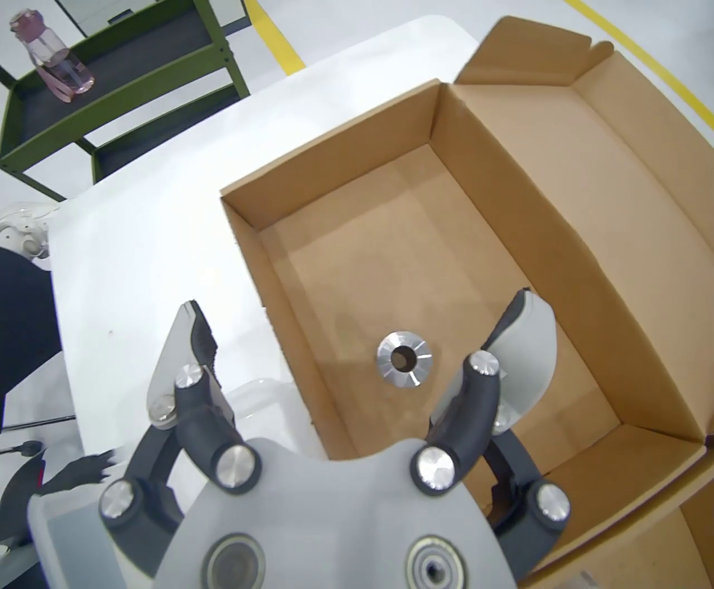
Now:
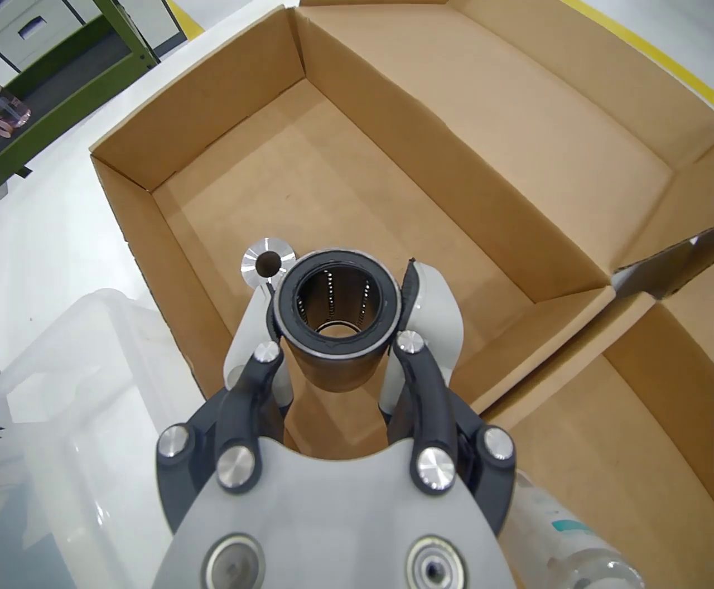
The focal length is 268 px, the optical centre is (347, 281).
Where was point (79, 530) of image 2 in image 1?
hidden
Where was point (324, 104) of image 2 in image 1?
[445, 176]
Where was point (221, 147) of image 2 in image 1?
[334, 199]
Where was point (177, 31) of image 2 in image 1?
[244, 15]
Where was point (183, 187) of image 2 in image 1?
[292, 234]
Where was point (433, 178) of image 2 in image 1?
[556, 290]
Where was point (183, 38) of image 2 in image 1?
[248, 22]
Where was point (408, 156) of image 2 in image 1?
[533, 260]
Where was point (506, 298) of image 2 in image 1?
[598, 413]
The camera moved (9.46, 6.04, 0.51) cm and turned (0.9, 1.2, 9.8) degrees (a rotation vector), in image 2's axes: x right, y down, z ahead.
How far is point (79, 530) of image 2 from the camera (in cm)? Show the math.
Same point in image 1: hidden, so can't triangulate
Depth ≈ 20.1 cm
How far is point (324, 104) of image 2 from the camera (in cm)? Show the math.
Same point in image 1: (445, 176)
Lens distortion: small
With the camera's turn undone = (445, 176) rotated by (-0.9, -1.2, -9.8) degrees = (419, 167)
Shift in x = 419 − 324 = 95 px
Pixels from centre = 419 − 347 = 72 px
Depth = (focal length × move right − pixels from centre × move ahead) ÷ shift = (268 × 9.46 − 72 × 0.51) ÷ 95 = (2535.28 − 36.72) ÷ 95 = 2498.56 ÷ 95 = 26.3 cm
